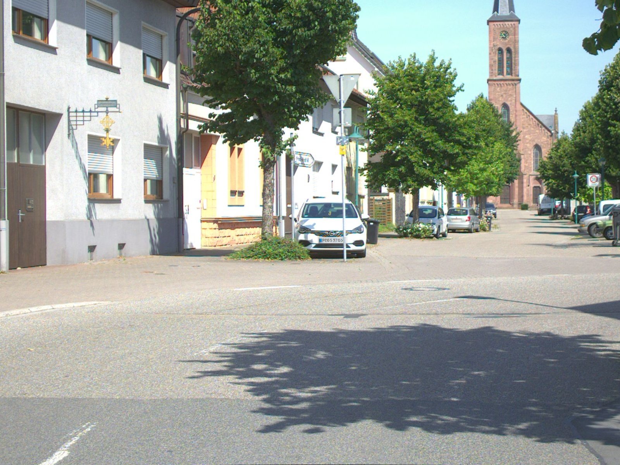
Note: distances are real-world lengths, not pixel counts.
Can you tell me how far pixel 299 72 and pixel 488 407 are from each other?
21.4 metres

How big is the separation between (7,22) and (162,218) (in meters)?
9.88

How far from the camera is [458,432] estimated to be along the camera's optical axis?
8.74 meters

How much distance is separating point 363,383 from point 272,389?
0.78 m

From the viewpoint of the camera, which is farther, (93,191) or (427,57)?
(427,57)

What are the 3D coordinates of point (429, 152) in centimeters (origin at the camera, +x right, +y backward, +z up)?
(545, -6065, 362)

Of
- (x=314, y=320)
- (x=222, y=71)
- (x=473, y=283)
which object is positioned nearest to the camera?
(x=314, y=320)

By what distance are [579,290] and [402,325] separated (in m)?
6.28

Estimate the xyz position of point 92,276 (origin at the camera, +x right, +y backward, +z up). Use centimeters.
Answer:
(-391, -2393, -80)

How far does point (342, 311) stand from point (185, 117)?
19.1 meters

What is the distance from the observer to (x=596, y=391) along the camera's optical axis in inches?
413

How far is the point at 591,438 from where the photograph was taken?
844cm

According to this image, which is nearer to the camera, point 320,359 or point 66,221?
point 320,359

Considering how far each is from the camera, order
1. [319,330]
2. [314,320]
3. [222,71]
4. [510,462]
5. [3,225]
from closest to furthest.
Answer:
[510,462] < [319,330] < [314,320] < [3,225] < [222,71]

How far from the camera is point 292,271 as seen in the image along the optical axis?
85.1 ft

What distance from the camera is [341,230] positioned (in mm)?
32028

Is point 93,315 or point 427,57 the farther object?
point 427,57

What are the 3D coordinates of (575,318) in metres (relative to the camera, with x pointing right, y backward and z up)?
(3.25, -16.26, -1.05)

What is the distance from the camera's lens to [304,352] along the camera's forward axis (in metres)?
13.0

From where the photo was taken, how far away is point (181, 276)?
24.2m

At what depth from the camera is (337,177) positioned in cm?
5790

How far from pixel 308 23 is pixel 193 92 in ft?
23.4

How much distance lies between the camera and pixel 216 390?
421 inches
